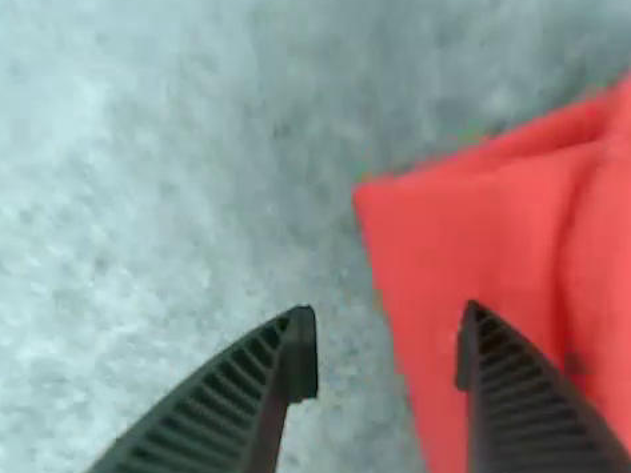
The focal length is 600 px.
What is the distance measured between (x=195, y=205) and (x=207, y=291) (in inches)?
0.91

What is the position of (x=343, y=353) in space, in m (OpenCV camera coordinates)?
(0.007, 0.031, 0.160)

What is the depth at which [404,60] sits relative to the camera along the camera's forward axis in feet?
0.51

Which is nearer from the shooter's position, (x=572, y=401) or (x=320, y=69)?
(x=572, y=401)

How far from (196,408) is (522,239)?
0.230 feet

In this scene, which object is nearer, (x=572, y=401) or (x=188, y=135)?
(x=572, y=401)

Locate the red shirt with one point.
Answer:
[590,280]

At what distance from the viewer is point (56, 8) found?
168 mm

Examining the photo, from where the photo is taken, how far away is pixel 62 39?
0.17 m

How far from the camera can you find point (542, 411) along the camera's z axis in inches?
3.65

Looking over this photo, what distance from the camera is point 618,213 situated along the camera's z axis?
0.10 metres

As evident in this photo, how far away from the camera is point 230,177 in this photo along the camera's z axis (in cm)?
16.2

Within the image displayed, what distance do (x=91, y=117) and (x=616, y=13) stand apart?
14.0 centimetres

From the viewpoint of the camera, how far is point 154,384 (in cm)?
16.8

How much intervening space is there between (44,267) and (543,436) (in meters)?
0.14

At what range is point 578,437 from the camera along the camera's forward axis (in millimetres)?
86

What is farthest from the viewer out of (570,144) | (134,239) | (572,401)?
(134,239)

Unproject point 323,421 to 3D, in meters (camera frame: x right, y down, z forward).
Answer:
(0.002, 0.049, 0.161)
